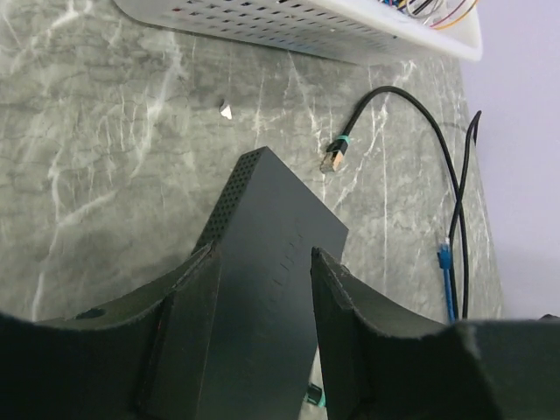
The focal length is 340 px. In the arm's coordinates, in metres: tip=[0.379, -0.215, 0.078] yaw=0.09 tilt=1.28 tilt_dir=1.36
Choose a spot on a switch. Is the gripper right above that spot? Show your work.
Switch: pixel (270, 219)
Spot straight below the gripper: (188, 263)
Error right in the image ≈ 0.038 m
Error up in the image ≈ 0.029 m
Image right, in the arm's axes = (cos(yaw), sin(yaw)) = (cos(0.09), sin(0.09)) = (0.996, 0.090)
Image up, in the arm's axes = (-sin(yaw), cos(yaw)) = (-0.090, 0.996)
Move = error right × image right + error up × image up = 0.038 × (0.996, 0.090) + 0.029 × (-0.090, 0.996) = (0.035, 0.032) m
Goal = tip + move = (0.379, -0.215) + (0.035, 0.032) = (0.414, -0.183) m
Length of the move = √(0.035² + 0.032²) = 0.047 m
Lined up (within 0.02 m)? 0.047 ≥ 0.02, so no
